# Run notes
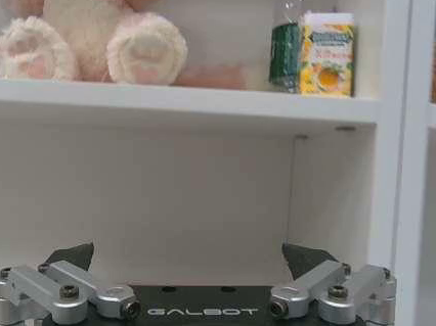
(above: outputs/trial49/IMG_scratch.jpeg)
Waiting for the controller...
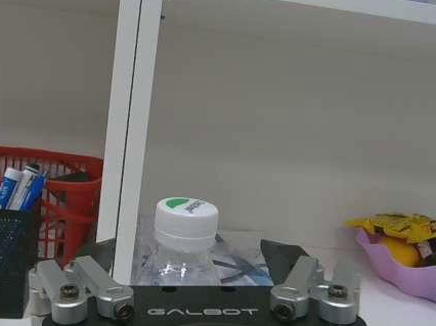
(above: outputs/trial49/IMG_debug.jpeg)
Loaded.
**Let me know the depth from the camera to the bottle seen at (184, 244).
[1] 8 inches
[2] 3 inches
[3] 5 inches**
[1]

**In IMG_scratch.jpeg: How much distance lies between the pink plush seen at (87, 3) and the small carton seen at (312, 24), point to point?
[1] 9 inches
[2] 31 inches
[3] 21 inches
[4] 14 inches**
[1]

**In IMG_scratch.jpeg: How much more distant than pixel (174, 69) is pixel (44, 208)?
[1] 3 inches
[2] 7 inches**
[2]

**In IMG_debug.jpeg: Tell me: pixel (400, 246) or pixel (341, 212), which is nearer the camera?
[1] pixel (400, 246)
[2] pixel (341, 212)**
[1]

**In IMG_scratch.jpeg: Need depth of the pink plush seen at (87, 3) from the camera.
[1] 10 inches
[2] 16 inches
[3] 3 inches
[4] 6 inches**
[2]

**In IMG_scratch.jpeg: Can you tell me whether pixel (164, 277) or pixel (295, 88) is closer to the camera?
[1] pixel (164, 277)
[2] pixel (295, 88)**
[2]

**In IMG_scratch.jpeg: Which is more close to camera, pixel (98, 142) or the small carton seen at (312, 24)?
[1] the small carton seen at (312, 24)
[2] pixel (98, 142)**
[1]

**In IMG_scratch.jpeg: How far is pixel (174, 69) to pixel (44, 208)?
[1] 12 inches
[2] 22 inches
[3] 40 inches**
[1]

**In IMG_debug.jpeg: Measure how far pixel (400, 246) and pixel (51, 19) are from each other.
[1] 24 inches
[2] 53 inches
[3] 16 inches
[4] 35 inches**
[1]

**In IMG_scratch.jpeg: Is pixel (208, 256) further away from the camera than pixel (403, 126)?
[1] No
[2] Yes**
[2]

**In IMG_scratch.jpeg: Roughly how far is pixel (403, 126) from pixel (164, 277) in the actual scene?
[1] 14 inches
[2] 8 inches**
[1]

